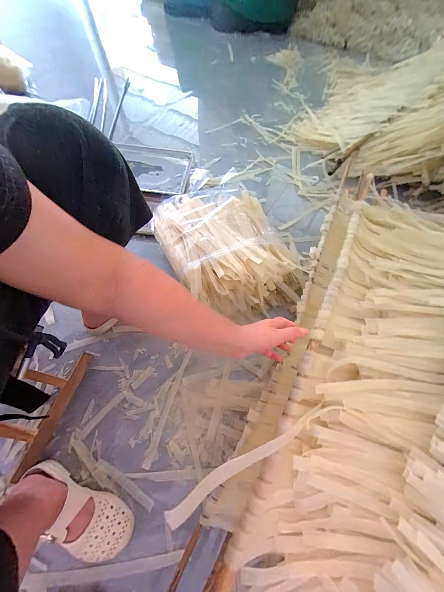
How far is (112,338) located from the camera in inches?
23.73

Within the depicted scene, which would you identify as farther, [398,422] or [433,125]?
[433,125]

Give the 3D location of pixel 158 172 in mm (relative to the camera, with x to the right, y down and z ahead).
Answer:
(-229, -444, 778)

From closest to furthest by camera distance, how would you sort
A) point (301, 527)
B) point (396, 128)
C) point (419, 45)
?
point (301, 527), point (396, 128), point (419, 45)

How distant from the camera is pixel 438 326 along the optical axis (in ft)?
1.618

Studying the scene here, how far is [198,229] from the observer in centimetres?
59.8

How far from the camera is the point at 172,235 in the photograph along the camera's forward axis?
0.615m

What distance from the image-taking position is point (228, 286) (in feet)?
1.830

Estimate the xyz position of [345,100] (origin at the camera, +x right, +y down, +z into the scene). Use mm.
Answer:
(652, -1033, 1142)

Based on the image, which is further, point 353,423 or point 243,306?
point 243,306

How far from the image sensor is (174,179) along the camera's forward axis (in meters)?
0.764

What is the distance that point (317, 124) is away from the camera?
108.4 cm

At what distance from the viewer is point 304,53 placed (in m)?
1.852

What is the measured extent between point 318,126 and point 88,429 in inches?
59.04

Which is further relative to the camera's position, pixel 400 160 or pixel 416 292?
pixel 400 160

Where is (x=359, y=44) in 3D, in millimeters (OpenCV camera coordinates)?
(1045, -1918, 1652)

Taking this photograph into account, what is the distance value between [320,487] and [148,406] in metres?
0.387

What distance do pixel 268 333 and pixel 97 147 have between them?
1.217 ft

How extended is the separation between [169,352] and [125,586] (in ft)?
1.417

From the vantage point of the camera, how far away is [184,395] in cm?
54.1

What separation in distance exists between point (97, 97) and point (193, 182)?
4.659 feet

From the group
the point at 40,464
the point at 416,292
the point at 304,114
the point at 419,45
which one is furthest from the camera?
the point at 419,45

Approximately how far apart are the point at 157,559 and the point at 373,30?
9.888ft
